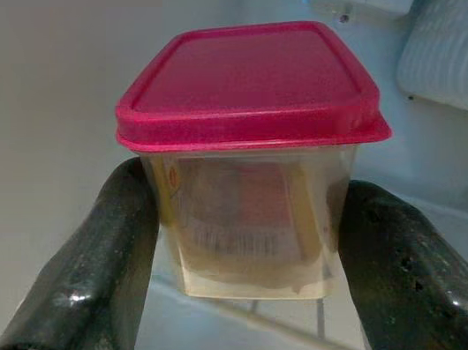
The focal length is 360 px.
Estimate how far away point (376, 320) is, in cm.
7.3
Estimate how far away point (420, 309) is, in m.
0.060
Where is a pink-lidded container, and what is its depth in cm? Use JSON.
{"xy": [245, 120], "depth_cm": 6.9}
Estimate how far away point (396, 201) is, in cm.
7.6
